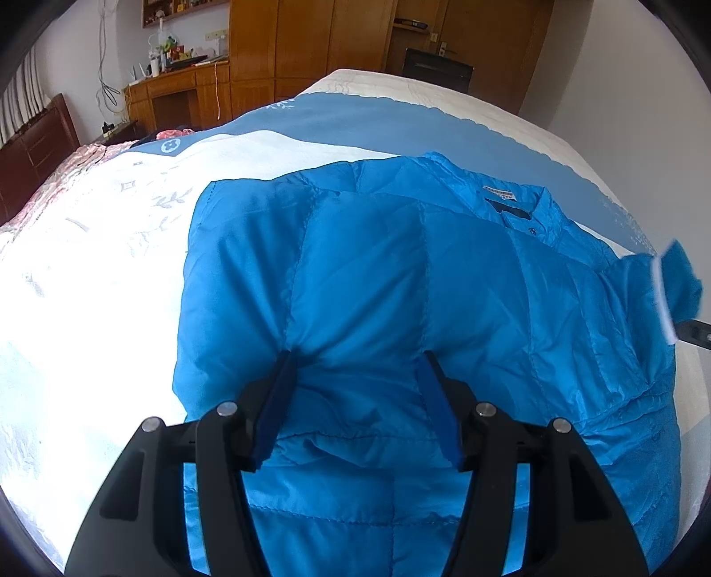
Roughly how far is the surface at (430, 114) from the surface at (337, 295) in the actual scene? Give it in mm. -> 464 millimetres
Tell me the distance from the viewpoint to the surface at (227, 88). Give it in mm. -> 1384 millimetres
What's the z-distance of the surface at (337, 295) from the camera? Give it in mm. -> 119 millimetres
